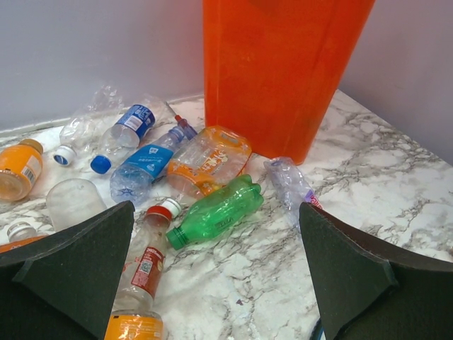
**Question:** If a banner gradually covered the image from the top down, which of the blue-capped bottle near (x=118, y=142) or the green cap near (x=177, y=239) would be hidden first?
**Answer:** The blue-capped bottle

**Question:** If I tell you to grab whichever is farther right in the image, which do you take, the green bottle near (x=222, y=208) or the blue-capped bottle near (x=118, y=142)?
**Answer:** The green bottle

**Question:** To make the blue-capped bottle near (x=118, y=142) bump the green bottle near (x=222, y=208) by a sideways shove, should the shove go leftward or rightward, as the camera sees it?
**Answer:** Rightward

